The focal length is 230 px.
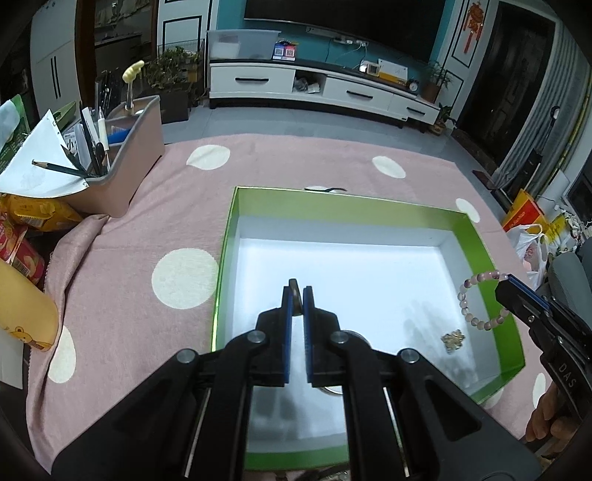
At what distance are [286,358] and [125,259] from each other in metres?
0.22

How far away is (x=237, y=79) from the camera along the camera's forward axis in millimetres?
1280

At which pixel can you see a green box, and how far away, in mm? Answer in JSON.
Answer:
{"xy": [477, 236], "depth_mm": 208}

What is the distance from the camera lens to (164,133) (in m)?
1.17

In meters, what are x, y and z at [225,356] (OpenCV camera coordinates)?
(-0.024, 0.042, 0.067)

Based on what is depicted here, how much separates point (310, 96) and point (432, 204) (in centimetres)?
151.0

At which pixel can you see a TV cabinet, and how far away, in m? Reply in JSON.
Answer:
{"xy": [318, 88], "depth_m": 1.494}

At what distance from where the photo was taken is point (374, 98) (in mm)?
1536

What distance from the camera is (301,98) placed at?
4.890 feet

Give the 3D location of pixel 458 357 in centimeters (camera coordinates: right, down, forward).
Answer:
(18.6, 14.1, 18.1)

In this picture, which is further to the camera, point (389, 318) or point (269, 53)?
point (269, 53)

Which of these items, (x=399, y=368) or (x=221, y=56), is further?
(x=221, y=56)

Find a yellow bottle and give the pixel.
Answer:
(26, 310)

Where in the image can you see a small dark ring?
(293, 286)

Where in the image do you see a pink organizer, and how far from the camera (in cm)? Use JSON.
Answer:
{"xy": [125, 166], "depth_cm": 21.8}

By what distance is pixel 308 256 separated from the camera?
240mm

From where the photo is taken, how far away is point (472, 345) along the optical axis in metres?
0.19

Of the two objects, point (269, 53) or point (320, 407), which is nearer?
point (320, 407)

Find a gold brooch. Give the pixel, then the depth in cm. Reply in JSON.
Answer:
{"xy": [453, 339], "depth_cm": 18.5}

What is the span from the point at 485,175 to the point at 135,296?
2650mm

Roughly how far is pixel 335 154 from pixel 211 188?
224 millimetres

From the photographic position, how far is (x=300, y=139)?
1.259 feet

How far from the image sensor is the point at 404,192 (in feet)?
1.16
